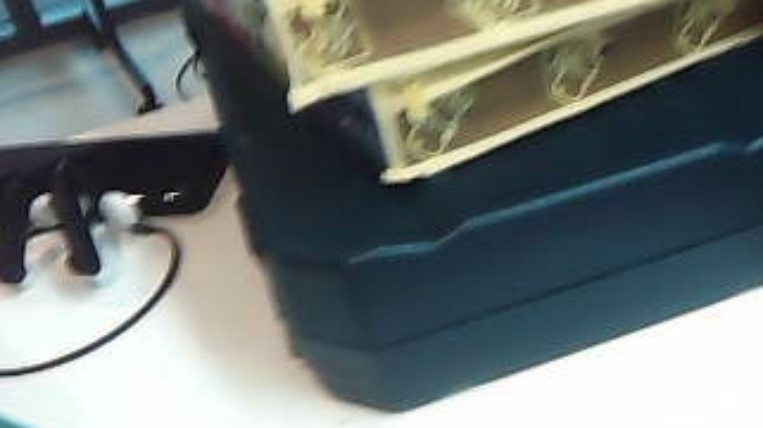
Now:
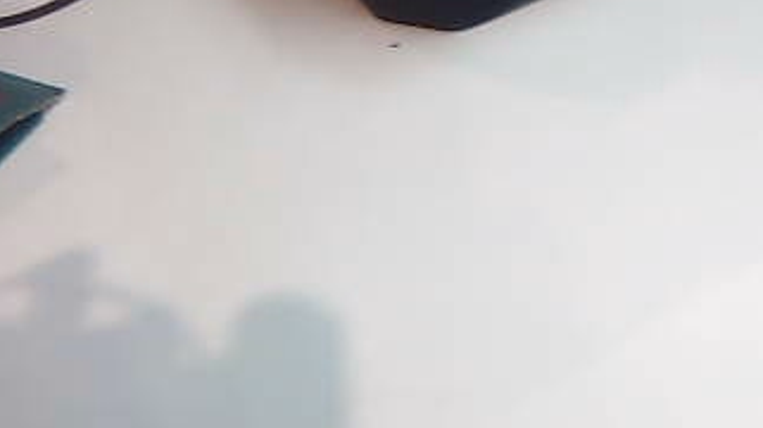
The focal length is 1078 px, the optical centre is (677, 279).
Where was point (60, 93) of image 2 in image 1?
out of view
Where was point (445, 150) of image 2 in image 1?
out of view
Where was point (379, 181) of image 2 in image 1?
out of view
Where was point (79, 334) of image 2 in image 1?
out of view
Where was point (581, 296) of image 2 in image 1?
out of view
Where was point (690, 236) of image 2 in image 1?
out of view
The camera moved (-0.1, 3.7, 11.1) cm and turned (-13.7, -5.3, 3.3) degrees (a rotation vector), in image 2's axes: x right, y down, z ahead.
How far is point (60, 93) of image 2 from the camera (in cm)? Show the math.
In image 1: out of view, so can't triangulate
Estimated depth: about 39.9 cm
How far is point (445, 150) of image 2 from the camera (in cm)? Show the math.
In image 1: out of view, so can't triangulate
Estimated depth: about 35.0 cm
